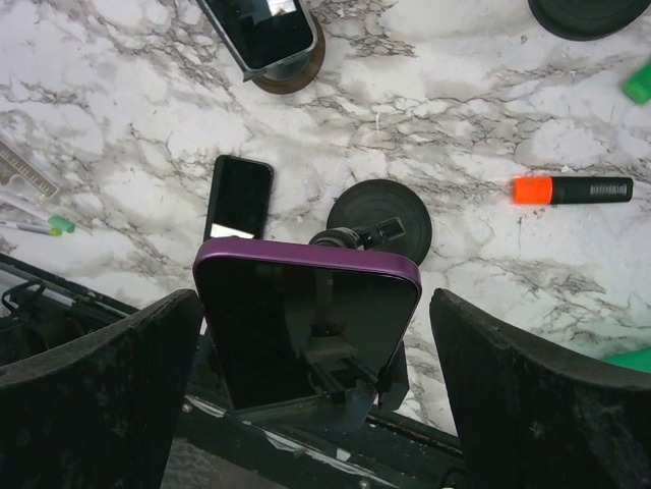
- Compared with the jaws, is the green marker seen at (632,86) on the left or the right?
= right
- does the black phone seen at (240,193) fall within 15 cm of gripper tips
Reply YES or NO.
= NO
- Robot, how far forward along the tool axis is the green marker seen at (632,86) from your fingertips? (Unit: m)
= 0.266
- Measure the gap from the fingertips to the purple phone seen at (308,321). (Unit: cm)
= 1.5
